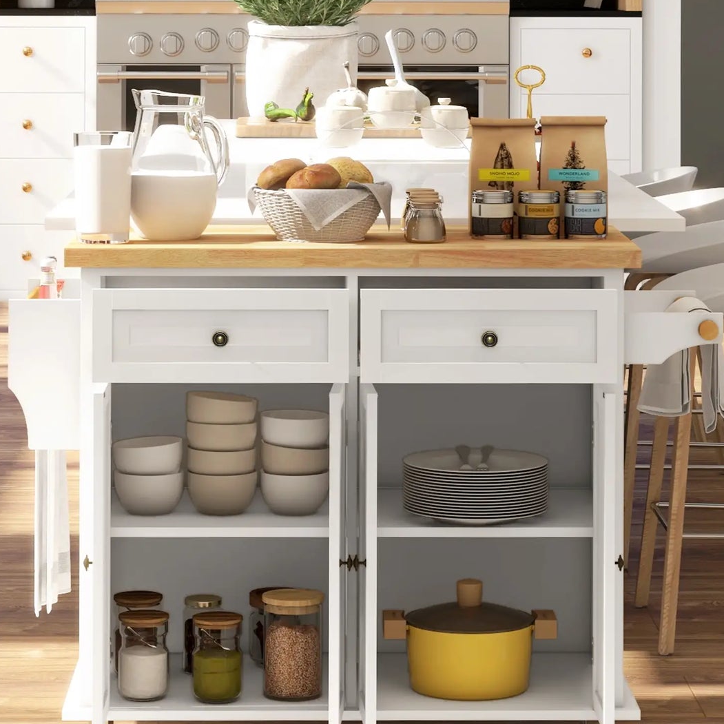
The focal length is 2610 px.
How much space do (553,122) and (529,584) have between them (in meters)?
0.91

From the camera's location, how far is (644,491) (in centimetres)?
714

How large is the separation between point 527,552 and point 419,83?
7.00 meters

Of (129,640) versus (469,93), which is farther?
(469,93)

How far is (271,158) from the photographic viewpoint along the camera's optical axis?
5616 millimetres

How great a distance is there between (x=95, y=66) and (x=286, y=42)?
5.22 m

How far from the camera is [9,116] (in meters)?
11.6

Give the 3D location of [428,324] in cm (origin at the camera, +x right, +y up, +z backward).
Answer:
(10, 6, -394)

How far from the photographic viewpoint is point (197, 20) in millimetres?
11316

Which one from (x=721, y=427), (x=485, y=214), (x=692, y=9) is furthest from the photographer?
(x=692, y=9)

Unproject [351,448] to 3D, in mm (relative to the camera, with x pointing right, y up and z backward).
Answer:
(-17, -143, -4304)

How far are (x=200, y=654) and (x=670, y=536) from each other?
51.3 inches

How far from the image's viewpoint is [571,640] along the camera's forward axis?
4.67 metres

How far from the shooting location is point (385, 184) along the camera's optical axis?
413 cm

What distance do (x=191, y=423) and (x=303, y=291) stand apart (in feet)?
1.50

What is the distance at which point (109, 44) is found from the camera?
37.2 ft

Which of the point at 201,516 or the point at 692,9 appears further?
the point at 692,9

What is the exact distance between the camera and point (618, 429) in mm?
3997

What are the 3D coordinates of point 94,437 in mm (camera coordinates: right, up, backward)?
(-403, -113, -3936)

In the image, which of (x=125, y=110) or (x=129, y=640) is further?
(x=125, y=110)

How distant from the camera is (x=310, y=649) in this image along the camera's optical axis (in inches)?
166

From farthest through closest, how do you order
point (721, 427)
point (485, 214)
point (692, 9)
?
point (692, 9) > point (721, 427) > point (485, 214)

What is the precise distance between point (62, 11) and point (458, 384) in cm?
733
